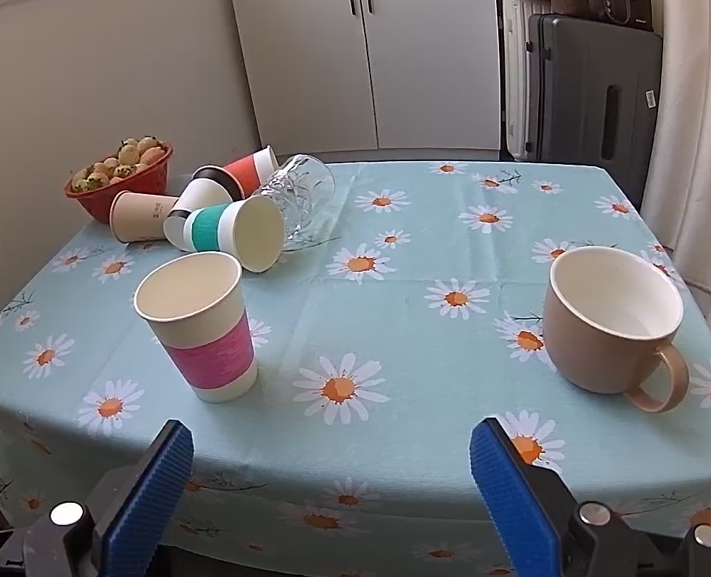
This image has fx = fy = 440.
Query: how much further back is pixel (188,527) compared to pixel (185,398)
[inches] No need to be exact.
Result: 2
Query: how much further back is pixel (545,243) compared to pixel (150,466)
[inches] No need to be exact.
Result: 13
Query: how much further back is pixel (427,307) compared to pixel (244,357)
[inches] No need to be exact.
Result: 3
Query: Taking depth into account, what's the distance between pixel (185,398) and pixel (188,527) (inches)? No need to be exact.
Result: 6
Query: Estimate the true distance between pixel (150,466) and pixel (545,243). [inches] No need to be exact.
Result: 17
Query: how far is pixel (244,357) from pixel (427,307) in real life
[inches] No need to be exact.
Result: 6
